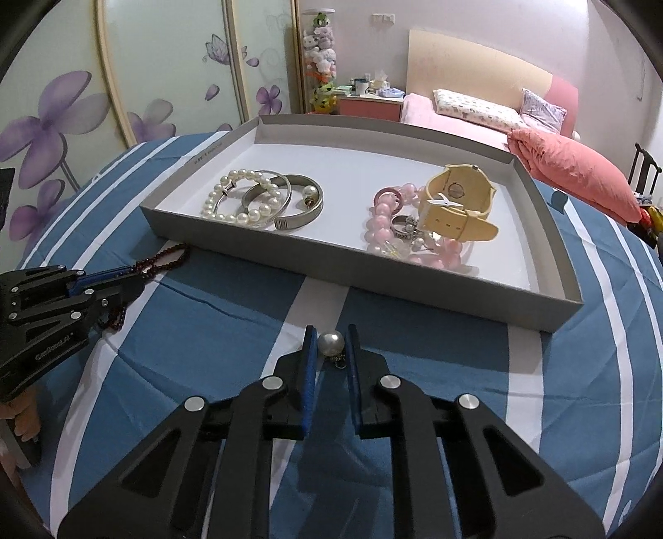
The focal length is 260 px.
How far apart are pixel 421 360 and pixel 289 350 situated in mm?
68

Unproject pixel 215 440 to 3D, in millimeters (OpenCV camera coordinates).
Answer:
(-36, 54, 60)

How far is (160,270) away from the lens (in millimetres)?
163

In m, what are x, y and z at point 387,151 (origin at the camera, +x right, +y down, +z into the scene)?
(0.062, -0.130, 0.258)

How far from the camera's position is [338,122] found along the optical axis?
0.871 ft

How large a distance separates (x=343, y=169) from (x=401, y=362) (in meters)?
0.19

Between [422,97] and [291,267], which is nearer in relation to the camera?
[291,267]

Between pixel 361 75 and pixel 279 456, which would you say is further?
pixel 361 75

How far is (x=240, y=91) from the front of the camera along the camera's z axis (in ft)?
3.77

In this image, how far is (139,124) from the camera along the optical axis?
666 mm

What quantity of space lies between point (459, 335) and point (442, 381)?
0.03m

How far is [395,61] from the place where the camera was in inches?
56.18

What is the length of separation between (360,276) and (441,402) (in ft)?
0.26

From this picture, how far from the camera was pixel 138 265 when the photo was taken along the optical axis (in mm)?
161

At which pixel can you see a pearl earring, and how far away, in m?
(330,344), 0.118 m

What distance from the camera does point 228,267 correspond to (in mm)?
163

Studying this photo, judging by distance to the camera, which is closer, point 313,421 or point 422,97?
point 313,421

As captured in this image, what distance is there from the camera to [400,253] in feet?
0.51

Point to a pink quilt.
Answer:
[580,174]
